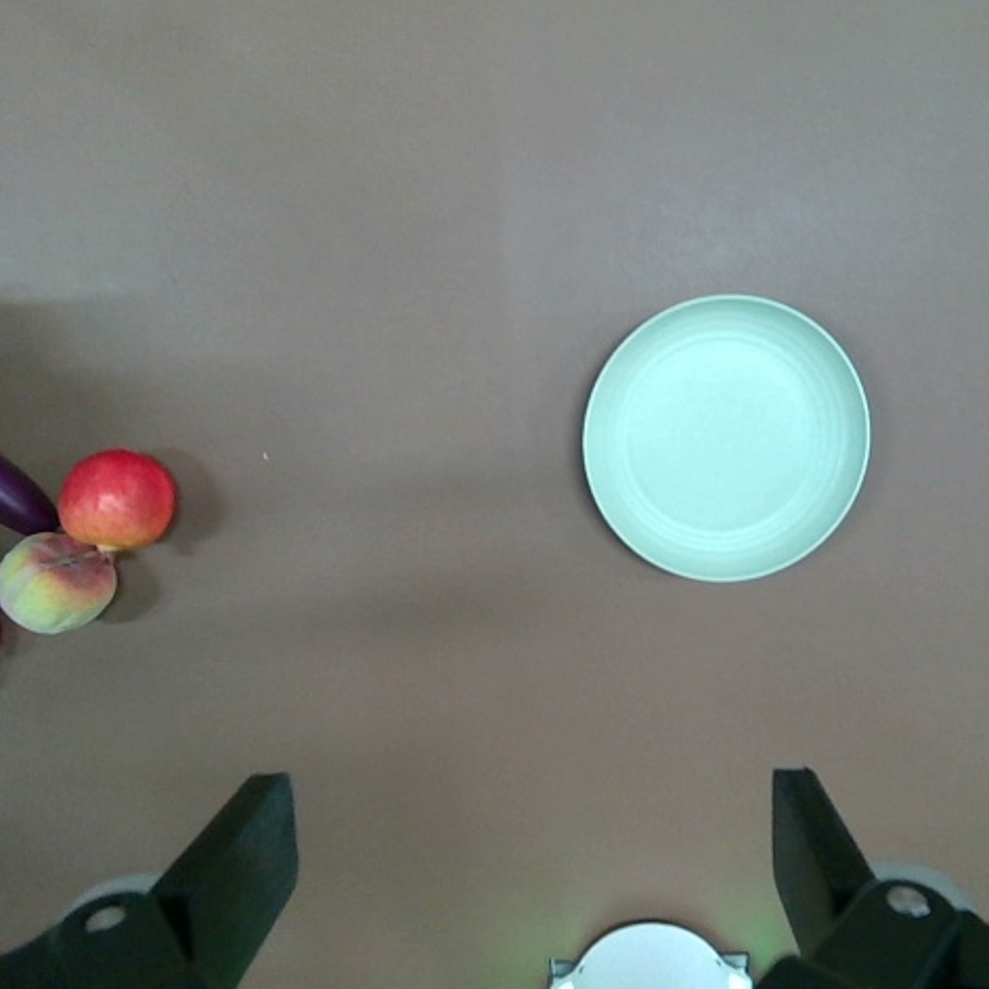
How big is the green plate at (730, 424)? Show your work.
Real size ≈ 22.9 cm
Edges: (726, 296), (726, 581)
Size in the image = 581 - 296 = 285 px
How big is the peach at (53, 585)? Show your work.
Real size ≈ 7.8 cm
Edges: (34, 632), (73, 539)
Size in the image = √((73 - 34)² + (632 - 539)²) = 101 px
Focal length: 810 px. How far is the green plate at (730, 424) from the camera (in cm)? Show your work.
Depth = focal length × real size / size in the image = 810 × 22.9 / 285 = 65.1 cm
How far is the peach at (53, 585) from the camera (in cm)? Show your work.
Depth = focal length × real size / size in the image = 810 × 7.8 / 101 = 62.6 cm
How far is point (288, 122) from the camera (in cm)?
62.0
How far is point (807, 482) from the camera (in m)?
0.659
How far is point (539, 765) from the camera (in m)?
0.714
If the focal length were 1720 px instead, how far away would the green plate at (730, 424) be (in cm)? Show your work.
Depth = focal length × real size / size in the image = 1720 × 22.9 / 285 = 138.2 cm
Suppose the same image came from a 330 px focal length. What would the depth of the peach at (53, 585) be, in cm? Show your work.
Depth = focal length × real size / size in the image = 330 × 7.8 / 101 = 25.5 cm
